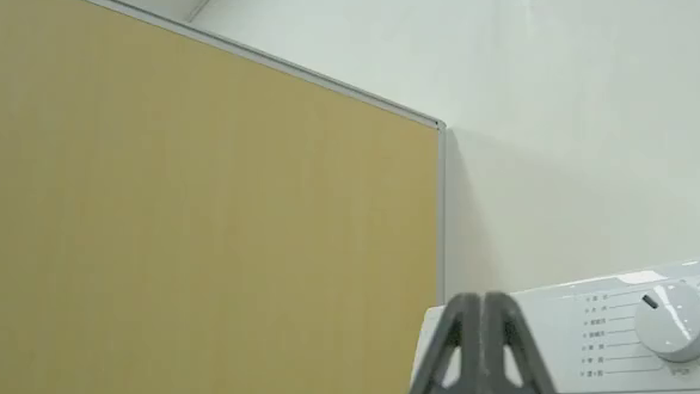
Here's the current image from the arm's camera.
[request] The point at (508,189) is less than 0.76 metres from camera, true?
[reply] No
[request] Compute the depth of the point at (423,111) in camera coordinates. [m]
[reply] 1.51
[request] what depth is the point at (133,34) at
[m]
[reply] 1.14
